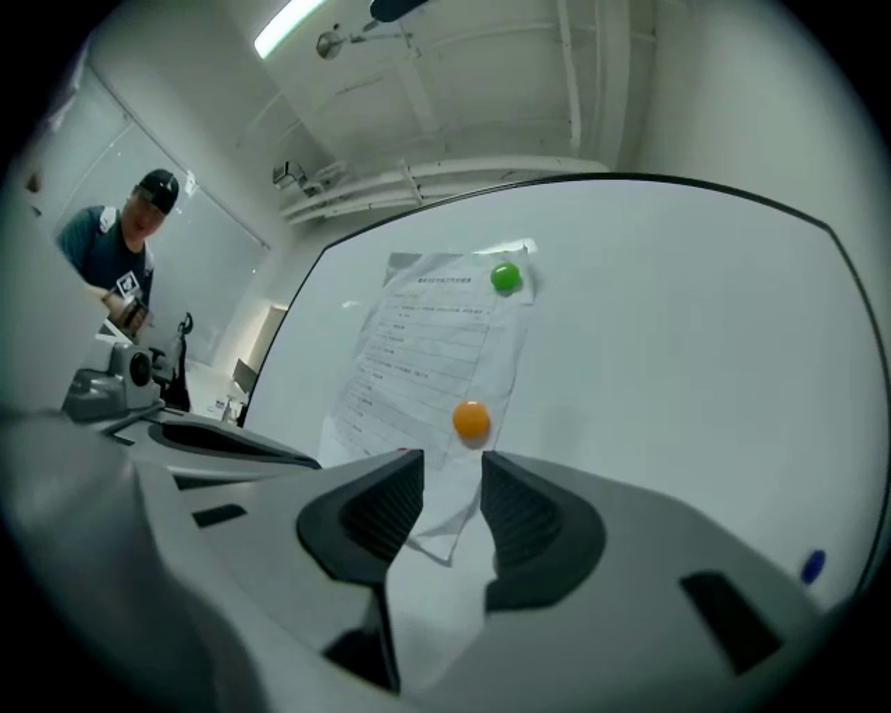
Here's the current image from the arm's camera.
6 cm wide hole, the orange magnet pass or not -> Yes
